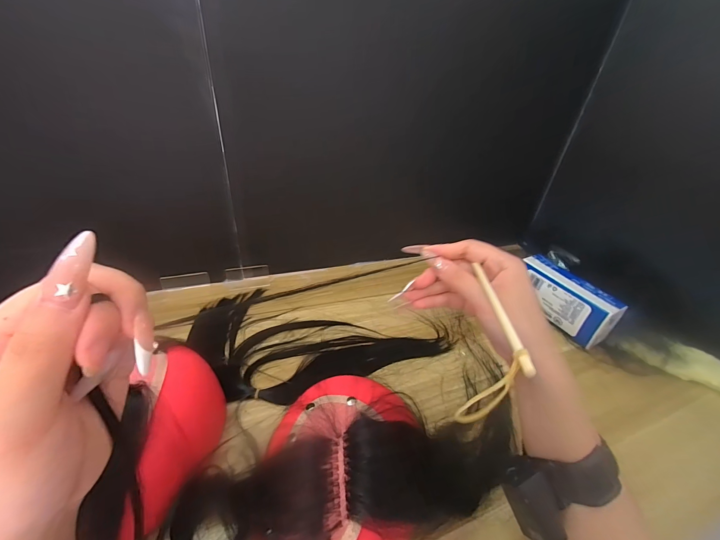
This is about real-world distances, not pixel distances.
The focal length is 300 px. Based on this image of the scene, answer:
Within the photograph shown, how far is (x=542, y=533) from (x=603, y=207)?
2.045ft

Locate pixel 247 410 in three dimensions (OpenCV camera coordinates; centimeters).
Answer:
(-14.9, 18.6, 40.3)

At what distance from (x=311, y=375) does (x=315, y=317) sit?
0.128 m

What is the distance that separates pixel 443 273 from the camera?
0.907 ft

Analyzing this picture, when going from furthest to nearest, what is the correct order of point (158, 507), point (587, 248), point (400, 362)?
point (587, 248)
point (400, 362)
point (158, 507)

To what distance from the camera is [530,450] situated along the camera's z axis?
0.277 meters

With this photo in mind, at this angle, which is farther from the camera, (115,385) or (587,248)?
(587,248)

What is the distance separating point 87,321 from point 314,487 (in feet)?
0.700

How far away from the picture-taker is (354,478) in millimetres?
248

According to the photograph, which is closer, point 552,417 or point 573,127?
point 552,417

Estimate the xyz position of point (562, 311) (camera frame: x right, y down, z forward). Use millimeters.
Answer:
(375, 77, 562)

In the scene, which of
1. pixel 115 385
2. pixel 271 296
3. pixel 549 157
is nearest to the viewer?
pixel 115 385

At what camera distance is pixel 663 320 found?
1.891 feet

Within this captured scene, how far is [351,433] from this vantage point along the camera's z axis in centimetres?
27.0

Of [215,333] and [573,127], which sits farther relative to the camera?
[573,127]

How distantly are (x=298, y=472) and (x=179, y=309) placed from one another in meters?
0.402

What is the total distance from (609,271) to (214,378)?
77.9 centimetres

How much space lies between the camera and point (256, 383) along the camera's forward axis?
0.431 meters

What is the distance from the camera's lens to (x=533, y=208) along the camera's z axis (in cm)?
84.7

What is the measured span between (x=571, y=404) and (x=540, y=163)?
74.4 cm

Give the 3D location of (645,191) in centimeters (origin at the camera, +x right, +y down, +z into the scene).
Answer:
(48.3, -13.3, 51.5)

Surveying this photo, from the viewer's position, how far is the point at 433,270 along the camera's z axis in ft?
0.932

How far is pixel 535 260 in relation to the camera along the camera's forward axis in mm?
623
